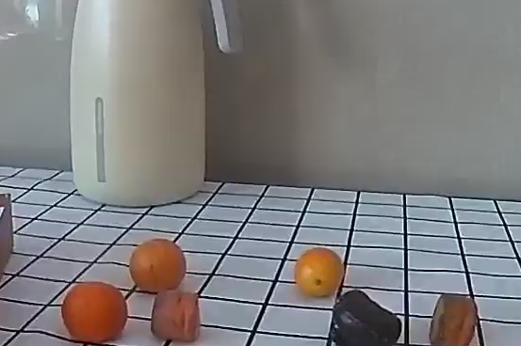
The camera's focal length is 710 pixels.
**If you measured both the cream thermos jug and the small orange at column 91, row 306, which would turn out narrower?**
the small orange

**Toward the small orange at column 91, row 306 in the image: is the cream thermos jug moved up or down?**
down

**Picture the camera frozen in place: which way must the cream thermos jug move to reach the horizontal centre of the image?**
right

